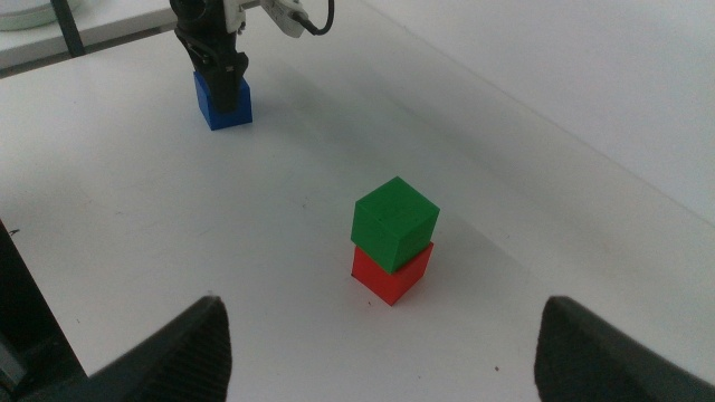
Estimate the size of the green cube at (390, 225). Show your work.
Physical size ≈ 6.7 cm
Edges: (365, 253), (419, 193)
Apparent size = sqrt((419 - 365)^2 + (253 - 193)^2) = 81 px
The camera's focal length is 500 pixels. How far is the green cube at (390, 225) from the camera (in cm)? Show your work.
Distance = focal length * physical size / apparent size = 500 * 6.7 / 81 = 41.4 cm
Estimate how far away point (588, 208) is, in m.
0.584
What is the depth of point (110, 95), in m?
0.610
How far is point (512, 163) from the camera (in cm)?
62.0
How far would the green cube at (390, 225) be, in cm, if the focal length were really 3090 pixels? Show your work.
Distance = focal length * physical size / apparent size = 3090 * 6.7 / 81 = 255.6 cm
